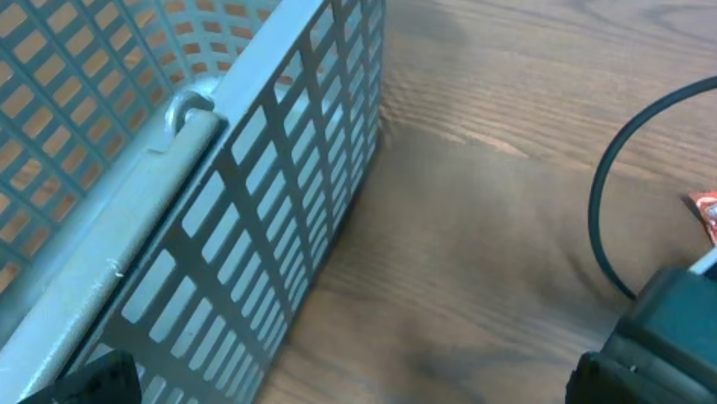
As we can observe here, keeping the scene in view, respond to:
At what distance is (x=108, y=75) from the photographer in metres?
0.43

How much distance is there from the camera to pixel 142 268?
0.13 m

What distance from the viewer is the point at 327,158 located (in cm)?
31.2

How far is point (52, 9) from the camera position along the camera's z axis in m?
0.37

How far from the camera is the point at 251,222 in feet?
0.75

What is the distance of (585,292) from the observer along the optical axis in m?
0.39

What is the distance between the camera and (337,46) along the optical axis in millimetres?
262

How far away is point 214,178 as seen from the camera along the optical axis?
18.5 centimetres

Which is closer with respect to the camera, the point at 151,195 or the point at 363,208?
the point at 151,195

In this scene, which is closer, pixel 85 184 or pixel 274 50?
pixel 274 50

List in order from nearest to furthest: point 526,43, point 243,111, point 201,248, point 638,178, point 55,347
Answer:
point 55,347
point 243,111
point 201,248
point 638,178
point 526,43

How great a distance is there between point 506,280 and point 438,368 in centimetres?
9.3

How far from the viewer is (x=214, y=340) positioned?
0.24 metres

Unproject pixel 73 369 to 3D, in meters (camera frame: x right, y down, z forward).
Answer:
(-0.069, 0.041, 0.118)

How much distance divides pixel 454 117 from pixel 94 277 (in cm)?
43.3

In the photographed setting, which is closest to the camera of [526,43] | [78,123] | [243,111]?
[243,111]

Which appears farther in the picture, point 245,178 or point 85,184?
point 85,184

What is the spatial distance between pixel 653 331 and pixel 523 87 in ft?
1.21

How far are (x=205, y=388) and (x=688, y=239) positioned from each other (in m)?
0.39

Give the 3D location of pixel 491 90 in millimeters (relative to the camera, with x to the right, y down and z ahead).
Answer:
(140, -118, 524)

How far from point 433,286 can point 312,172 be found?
0.561 ft

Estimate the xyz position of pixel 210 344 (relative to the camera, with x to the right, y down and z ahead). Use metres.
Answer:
(-0.070, 0.067, 0.232)

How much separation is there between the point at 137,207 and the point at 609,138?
1.510 ft
